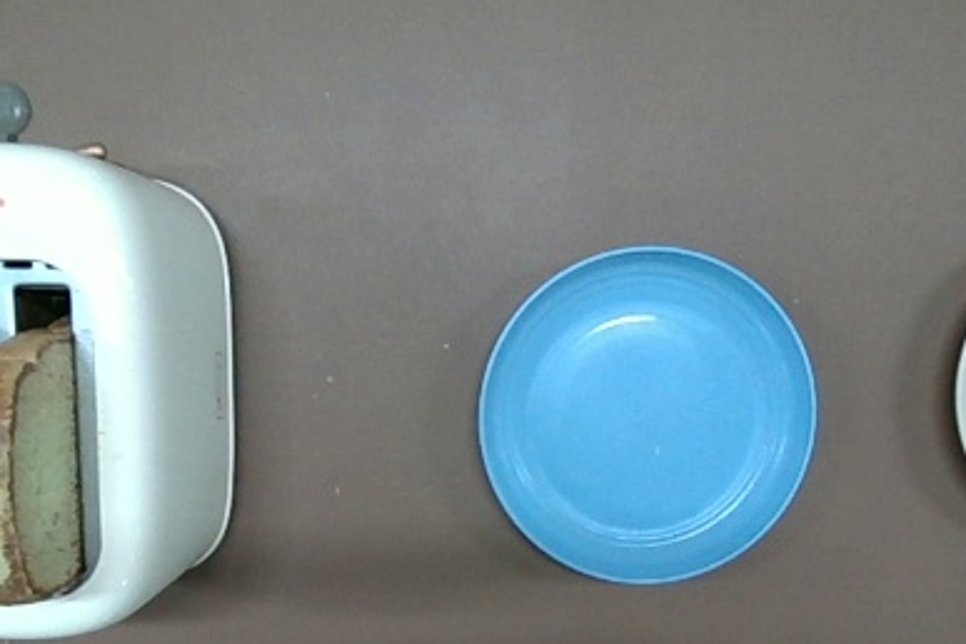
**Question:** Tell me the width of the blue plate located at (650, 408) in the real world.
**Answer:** approximately 19.9 centimetres

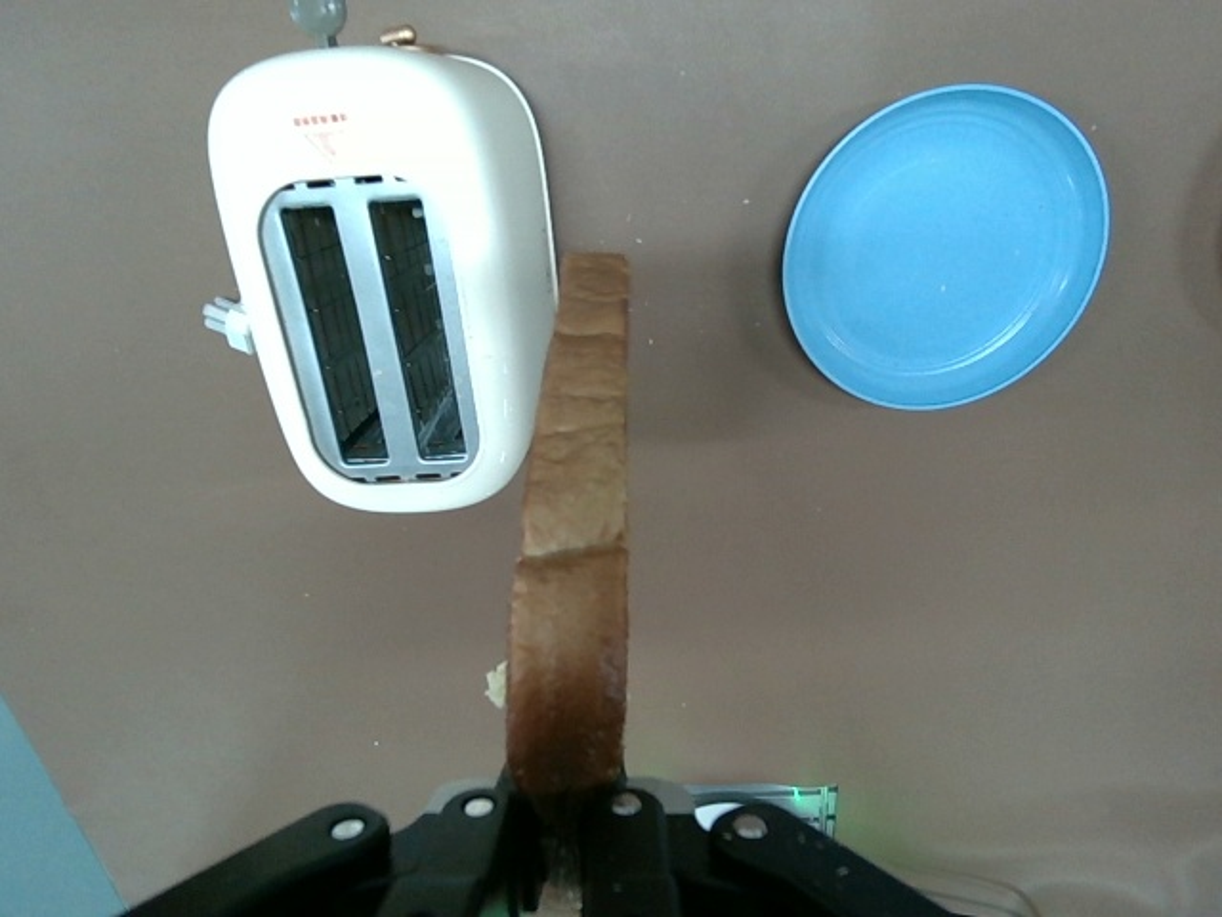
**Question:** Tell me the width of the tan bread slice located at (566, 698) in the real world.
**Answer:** approximately 1.8 centimetres

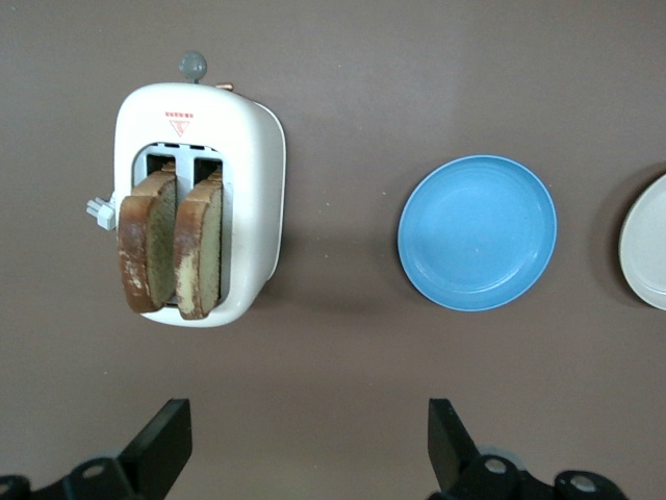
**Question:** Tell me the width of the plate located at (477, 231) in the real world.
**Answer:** approximately 19.8 centimetres

